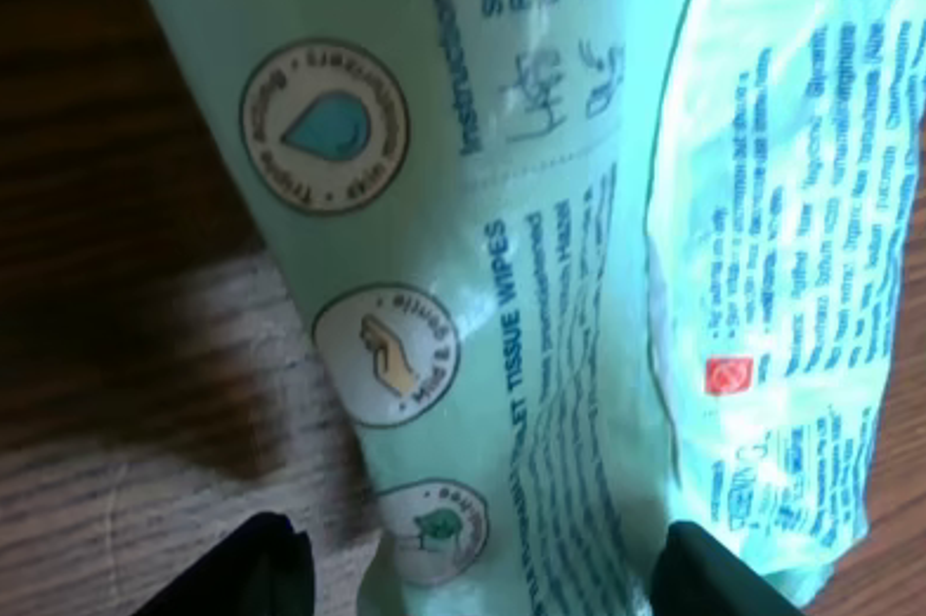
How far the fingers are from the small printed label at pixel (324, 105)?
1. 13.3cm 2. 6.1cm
2.
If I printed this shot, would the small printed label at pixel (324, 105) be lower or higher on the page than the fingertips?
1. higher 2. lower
1.
